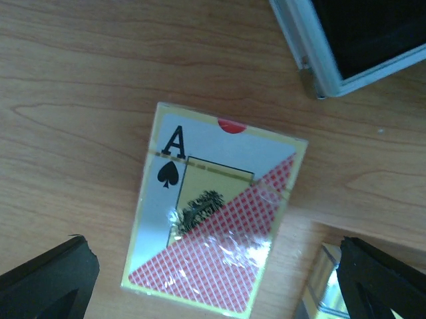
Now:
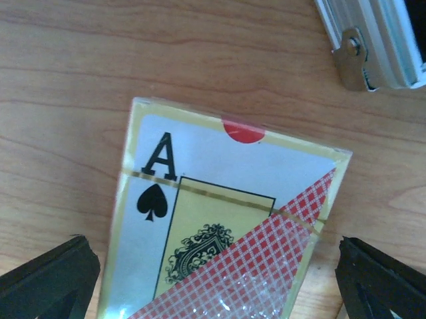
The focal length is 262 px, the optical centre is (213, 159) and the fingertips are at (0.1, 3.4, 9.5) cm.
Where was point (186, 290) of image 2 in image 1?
[190, 240]
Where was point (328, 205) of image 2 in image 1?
[292, 179]
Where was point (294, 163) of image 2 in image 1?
[266, 148]
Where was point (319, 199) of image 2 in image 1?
[286, 174]
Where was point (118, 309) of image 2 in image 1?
[141, 254]
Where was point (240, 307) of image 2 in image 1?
[229, 255]
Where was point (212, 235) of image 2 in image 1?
[209, 199]
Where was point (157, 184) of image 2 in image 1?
[172, 161]
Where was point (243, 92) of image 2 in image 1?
[234, 100]
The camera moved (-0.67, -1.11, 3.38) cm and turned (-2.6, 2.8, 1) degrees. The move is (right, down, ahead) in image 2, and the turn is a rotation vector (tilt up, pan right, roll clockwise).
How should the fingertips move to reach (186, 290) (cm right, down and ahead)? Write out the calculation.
In image 1: (190, 240)
Lens distortion: small
Corrected for the turn = (190, 240) rotated by (2.6, -2.8, -1) degrees = (179, 228)
Disparity in y = 228 − 290 = -62 px
Pixels from centre = 228 − 159 = 69 px
Depth = (focal length × move down − pixels from centre × move ahead) / disparity = (262 × (-1.11) − 69 × 3.38) / (-62) = (-290.82 − 233.22) / (-62) = -524.04 / (-62) = 8.5 cm
Right of the camera = (x − centre x) × depth / focal length = (186 − 213) × 8.5 / 262 = -0.9 cm
Down from the camera = (y − centre y) × depth / focal length = (290 − 159) × 8.5 / 262 = 4.2 cm
From the fingertips = (right, down, depth) − fingertips = (-0.9, 4.2, 8.5) − (0.1, 3.4, 9.5) = (-1.0, 0.8, -1.0) cm
Would the fingertips close on that exact spot? yes
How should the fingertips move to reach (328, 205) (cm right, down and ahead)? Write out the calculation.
In image 1: (292, 179)
Lens distortion: small
Corrected for the turn = (292, 179) rotated by (2.6, -2.8, -1) degrees = (278, 166)
Disparity in x = 278 − 328 = -50 px
Pixels from centre = 278 − 213 = 65 px
Depth = (focal length × move right − pixels from centre × move ahead) / disparity = (262 × (-0.67) − 65 × 3.38) / (-50) = (-175.54 − 219.7) / (-50) = -395.24 / (-50) = 7.9 cm
Right of the camera = (x − centre x) × depth / focal length = (328 − 213) × 7.9 / 262 = 3.5 cm
Down from the camera = (y − centre y) × depth / focal length = (205 − 159) × 7.9 / 262 = 1.4 cm
From the fingertips = (right, down, depth) − fingertips = (3.5, 1.4, 7.9) − (0.1, 3.4, 9.5) = (3.4, -2.0, -1.6) cm
Would the fingertips close on that exact spot? no
